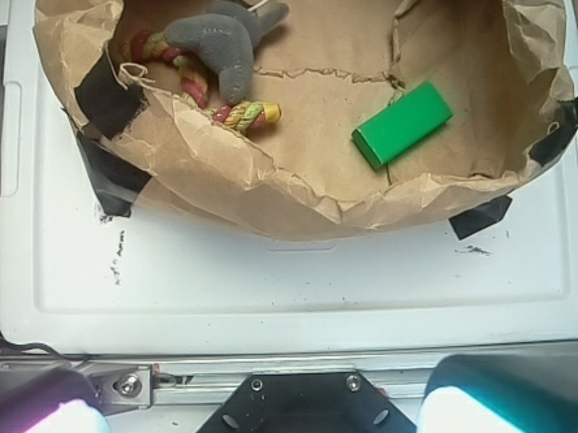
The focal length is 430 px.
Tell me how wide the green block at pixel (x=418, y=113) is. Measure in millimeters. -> 28
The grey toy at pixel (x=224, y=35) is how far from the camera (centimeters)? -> 24.5
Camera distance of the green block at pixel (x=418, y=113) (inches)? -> 10.6
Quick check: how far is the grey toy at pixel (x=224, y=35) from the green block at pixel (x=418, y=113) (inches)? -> 5.1
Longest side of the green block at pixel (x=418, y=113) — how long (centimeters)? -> 6.3
